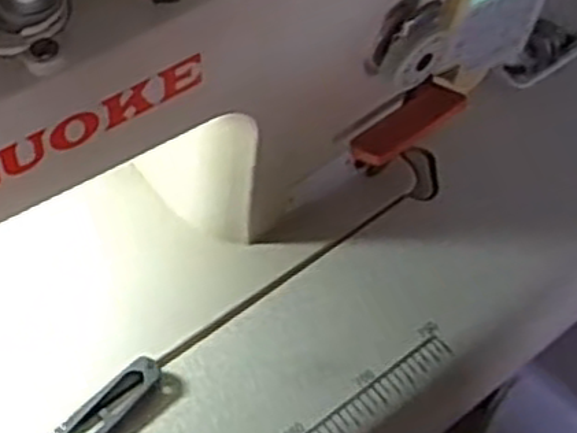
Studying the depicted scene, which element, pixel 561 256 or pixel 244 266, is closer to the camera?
pixel 244 266

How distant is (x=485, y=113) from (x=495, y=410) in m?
0.25

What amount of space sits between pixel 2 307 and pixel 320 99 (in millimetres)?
234

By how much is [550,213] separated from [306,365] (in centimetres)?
20.1

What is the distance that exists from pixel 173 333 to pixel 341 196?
0.468 ft

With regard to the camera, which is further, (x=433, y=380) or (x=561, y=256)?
(x=561, y=256)

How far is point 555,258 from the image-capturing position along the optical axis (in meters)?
0.60

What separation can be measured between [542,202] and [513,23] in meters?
0.12

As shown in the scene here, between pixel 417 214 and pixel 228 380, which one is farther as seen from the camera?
pixel 417 214

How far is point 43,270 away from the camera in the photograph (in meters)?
0.54

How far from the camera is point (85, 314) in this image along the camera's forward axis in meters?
0.52

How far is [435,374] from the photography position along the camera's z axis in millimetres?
527

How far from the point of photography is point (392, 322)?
54.6cm

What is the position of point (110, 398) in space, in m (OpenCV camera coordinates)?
(-0.100, 0.101, 0.479)

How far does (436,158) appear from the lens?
0.61 m

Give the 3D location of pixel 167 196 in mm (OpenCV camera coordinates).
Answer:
(-79, -12, 561)

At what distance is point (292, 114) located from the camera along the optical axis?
0.50 meters

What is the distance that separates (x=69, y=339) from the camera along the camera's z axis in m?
0.51

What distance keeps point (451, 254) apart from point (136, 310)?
19.7 cm

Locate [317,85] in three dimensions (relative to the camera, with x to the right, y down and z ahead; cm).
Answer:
(1.5, -7.4, 49.5)

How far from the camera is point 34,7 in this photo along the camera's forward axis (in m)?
0.33
